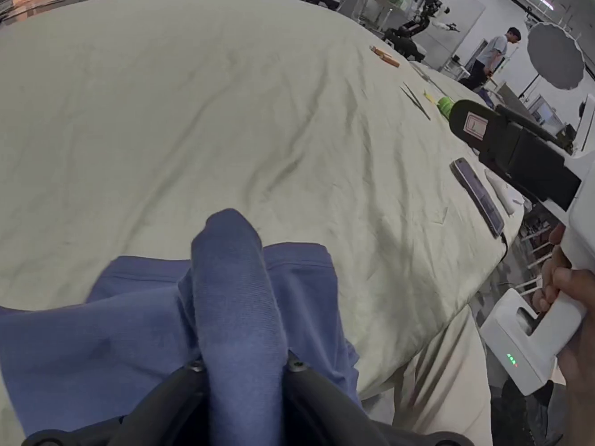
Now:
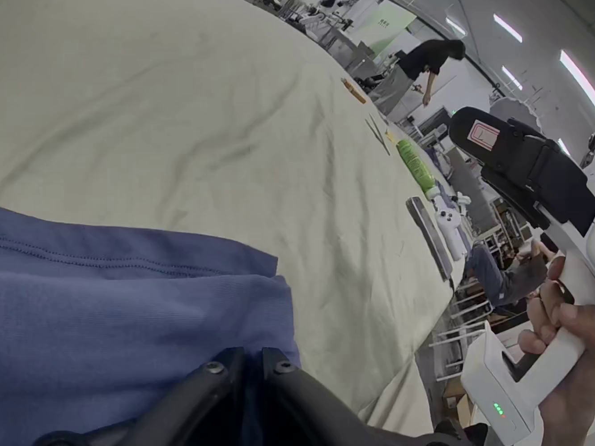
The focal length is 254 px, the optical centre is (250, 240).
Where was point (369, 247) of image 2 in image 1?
[409, 221]
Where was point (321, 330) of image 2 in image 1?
[368, 296]
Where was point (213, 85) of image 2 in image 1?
[254, 110]
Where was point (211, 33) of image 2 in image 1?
[237, 50]
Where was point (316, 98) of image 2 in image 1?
[347, 85]
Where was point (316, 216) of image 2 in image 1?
[357, 205]
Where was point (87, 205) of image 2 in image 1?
[193, 237]
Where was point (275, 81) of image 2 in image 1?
[306, 82]
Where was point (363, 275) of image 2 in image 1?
[404, 247]
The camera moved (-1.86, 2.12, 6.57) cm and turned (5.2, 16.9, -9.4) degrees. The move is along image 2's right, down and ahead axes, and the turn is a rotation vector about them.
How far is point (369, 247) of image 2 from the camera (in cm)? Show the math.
Same point in image 1: (409, 221)
Lens distortion: too large to triangulate
Depth ≈ 24.5 cm
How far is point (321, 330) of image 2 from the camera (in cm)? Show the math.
Same point in image 1: (368, 296)
Lens distortion: too large to triangulate
Depth ≈ 16.9 cm
